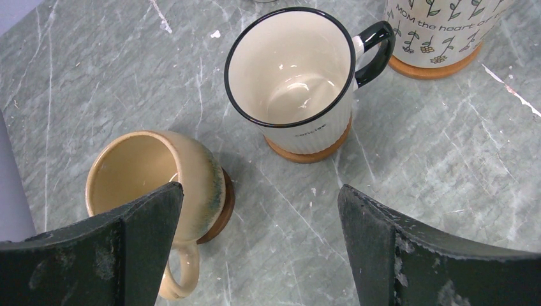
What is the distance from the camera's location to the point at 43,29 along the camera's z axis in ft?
1.384

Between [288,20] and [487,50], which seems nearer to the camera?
[288,20]

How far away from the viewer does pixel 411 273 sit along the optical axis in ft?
0.235

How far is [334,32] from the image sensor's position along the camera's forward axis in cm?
18.4

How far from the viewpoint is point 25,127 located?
0.384 meters

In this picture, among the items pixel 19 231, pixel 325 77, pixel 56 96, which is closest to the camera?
pixel 325 77

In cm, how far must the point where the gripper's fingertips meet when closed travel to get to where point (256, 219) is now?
13.1

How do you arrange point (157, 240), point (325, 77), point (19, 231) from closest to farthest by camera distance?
point (157, 240)
point (325, 77)
point (19, 231)

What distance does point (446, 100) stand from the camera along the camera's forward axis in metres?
0.251

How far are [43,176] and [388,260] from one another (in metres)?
0.428

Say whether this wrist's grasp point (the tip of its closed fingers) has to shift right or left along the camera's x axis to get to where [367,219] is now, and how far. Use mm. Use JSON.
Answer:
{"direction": "right", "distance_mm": 43}

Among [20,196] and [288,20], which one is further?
[20,196]

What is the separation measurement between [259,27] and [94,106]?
27.8cm

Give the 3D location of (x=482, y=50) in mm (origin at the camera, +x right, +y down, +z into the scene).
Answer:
(197, -96, 252)

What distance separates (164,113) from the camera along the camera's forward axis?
0.328 meters

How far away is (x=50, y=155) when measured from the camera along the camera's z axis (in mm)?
360

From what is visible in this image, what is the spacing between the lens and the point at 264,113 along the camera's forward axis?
9.53 inches

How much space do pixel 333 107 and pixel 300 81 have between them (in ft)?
0.258

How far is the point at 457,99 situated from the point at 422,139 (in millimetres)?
49

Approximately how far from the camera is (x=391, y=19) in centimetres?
23.2

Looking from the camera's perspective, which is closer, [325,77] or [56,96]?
[325,77]

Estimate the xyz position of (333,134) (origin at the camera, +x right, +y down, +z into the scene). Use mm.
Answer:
(51, -16, 220)

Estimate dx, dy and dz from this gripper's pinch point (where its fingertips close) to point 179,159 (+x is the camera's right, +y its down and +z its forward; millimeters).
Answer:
(-59, -14, 50)

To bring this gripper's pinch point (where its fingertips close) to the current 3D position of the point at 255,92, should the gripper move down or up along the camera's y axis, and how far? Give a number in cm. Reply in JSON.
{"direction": "up", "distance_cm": 6.9}

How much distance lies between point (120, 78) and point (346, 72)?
306 mm

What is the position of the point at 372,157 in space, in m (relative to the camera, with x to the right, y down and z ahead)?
(0.096, 0.002, 0.257)

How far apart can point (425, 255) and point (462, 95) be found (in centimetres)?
24.3
